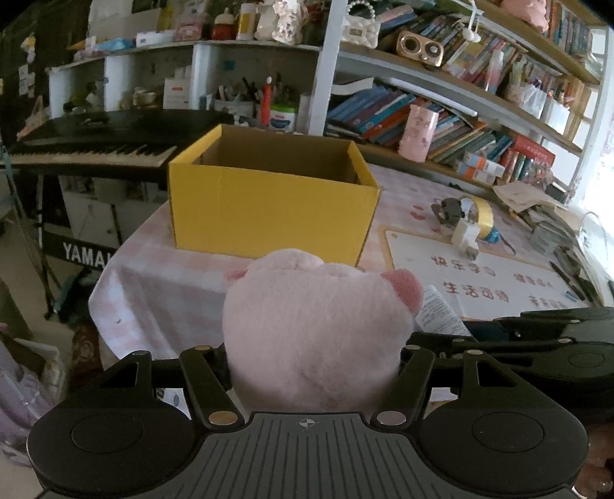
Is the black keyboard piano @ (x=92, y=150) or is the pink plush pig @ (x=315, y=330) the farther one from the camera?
Looks like the black keyboard piano.

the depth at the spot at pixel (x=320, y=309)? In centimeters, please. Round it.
The spot at pixel (x=320, y=309) sits about 10 centimeters away.

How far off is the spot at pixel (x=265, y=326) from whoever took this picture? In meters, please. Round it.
It's about 0.10 meters away.

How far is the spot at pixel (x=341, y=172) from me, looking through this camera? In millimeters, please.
Approximately 463 millimeters.

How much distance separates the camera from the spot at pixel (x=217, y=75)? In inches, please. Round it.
It's 31 inches away.

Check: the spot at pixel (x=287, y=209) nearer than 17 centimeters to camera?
no

